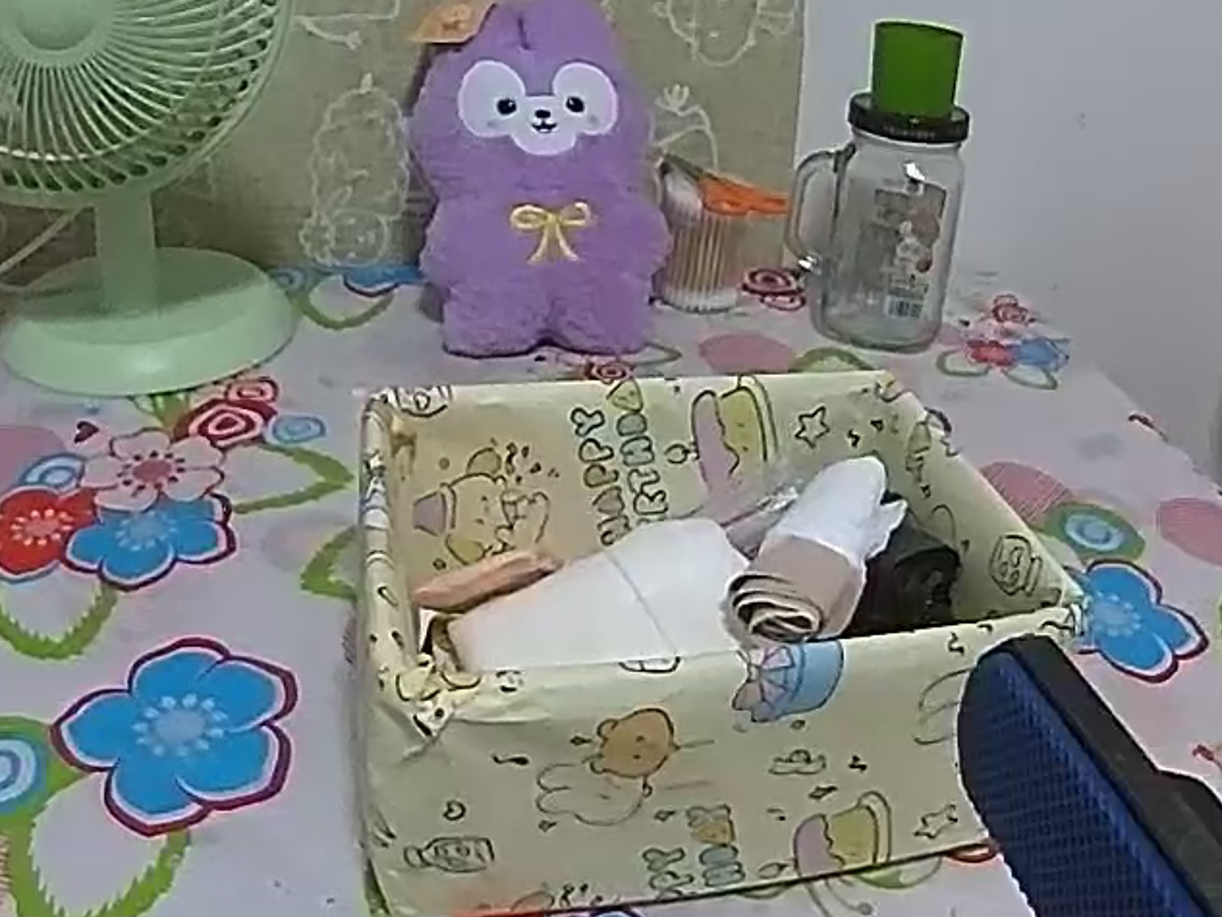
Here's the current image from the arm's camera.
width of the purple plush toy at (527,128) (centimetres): 12.2
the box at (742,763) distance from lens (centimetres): 28.2
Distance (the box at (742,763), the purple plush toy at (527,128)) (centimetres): 43.0
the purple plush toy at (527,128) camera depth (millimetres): 655
